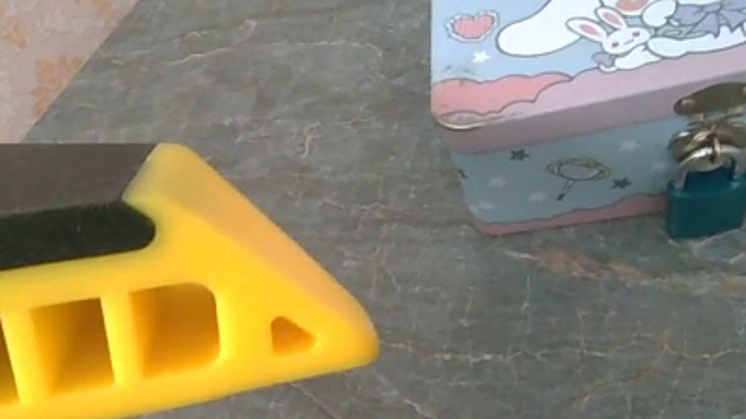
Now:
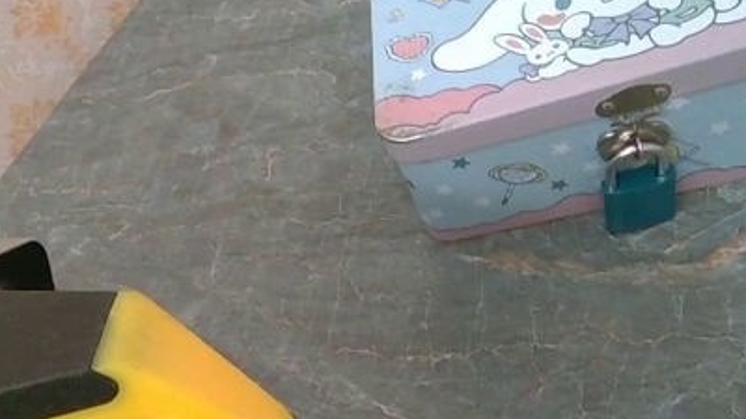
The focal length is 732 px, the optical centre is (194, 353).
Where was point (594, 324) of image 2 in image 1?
[646, 334]
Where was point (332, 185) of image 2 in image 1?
[373, 167]
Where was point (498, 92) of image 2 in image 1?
[569, 81]
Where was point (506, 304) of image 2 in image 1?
[553, 306]
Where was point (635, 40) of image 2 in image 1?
[725, 32]
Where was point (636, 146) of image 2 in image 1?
[713, 147]
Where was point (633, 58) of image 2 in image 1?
[721, 53]
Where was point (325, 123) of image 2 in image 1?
[368, 101]
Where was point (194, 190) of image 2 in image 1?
[226, 164]
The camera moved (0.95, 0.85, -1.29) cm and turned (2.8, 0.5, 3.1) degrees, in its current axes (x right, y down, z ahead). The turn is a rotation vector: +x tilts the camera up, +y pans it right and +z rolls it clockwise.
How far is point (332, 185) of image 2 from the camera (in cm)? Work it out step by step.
Same point in image 1: (373, 167)
Lens distortion: small
Without the rotation = (373, 167) rotated by (-2.8, -0.5, -3.1) degrees = (355, 196)
Shift in x = 355 − 332 = 23 px
Pixels from centre = 355 − 194 = 161 px
Depth = (focal length × move right − pixels from centre × move ahead) / shift = (732 × 0.95 − 161 × (-1.29)) / 23 = (695.4 − (-207.69)) / 23 = 903.09 / 23 = 39.3 cm
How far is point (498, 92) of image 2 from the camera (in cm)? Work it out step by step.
Same point in image 1: (569, 81)
Lens distortion: small
Without the rotation = (569, 81) rotated by (-2.8, -0.5, -3.1) degrees = (541, 103)
Shift in x = 541 − 498 = 43 px
Pixels from centre = 541 − 194 = 347 px
Depth = (focal length × move right − pixels from centre × move ahead) / shift = (732 × 0.95 − 347 × (-1.29)) / 43 = (695.4 − (-447.63)) / 43 = 1143.03 / 43 = 26.6 cm
